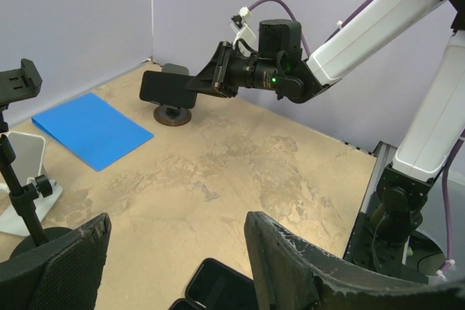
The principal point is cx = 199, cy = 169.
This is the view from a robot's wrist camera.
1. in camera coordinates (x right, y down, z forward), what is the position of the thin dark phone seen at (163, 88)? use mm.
(-80, -181, 666)
